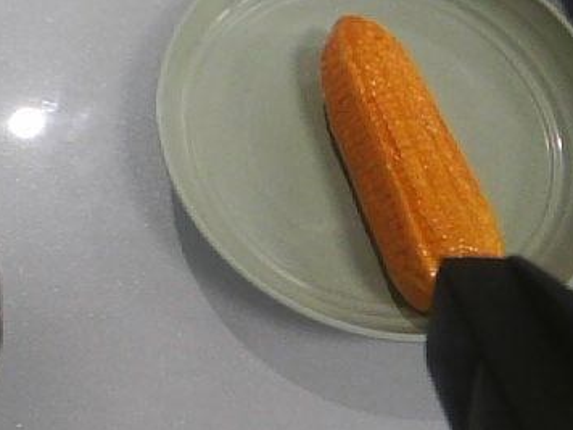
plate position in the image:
(240,115)
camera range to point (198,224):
29.9 cm
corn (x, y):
(406,155)
